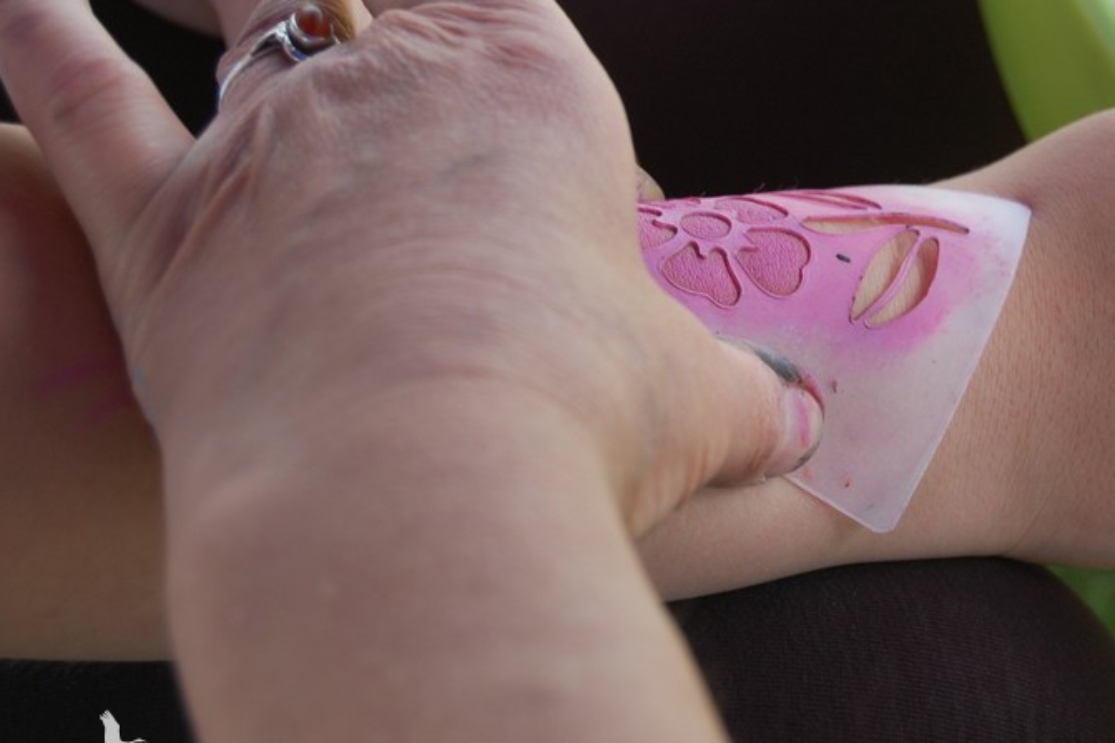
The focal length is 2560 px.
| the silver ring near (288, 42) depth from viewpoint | 15.4 inches |
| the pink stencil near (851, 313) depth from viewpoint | 18.2 inches |
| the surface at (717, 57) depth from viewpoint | 21.8 inches |
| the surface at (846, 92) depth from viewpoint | 22.1 inches |
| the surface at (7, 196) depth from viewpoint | 16.5 inches |
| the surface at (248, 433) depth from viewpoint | 13.2 inches |
